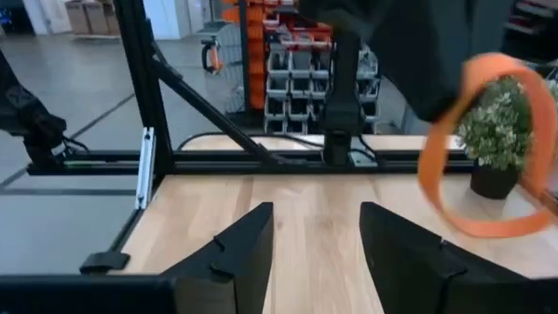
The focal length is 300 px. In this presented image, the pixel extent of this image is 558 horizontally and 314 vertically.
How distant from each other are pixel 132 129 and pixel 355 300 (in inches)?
110.44

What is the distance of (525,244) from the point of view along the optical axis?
44.8 centimetres

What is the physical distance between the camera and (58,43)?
5.614 meters

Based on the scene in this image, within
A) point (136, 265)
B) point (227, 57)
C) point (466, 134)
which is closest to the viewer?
point (136, 265)

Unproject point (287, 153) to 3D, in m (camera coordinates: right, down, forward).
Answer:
(0.019, -0.008, 0.660)

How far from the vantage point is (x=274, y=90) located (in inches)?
85.86

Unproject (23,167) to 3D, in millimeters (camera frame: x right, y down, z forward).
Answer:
(-1875, 76, 2234)

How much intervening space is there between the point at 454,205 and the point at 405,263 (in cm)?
54.6

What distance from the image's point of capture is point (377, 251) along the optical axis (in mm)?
88

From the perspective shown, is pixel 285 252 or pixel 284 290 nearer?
pixel 284 290

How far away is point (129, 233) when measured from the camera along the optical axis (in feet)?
1.579

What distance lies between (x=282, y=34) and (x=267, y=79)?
0.336 m

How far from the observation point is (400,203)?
1.771 ft

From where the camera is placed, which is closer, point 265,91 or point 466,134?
point 466,134

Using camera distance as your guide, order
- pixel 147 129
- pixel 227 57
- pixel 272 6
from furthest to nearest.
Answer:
pixel 227 57, pixel 272 6, pixel 147 129

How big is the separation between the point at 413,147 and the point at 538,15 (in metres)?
0.606

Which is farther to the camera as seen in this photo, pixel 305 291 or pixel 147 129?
pixel 147 129

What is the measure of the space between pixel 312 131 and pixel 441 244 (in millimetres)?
2238

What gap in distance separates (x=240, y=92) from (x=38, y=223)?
1727 mm

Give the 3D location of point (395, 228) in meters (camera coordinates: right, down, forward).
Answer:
(0.031, 0.019, 0.079)

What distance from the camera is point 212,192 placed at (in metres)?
0.575

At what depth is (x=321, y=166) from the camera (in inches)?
24.48

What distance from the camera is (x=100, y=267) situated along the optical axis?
41.4 centimetres
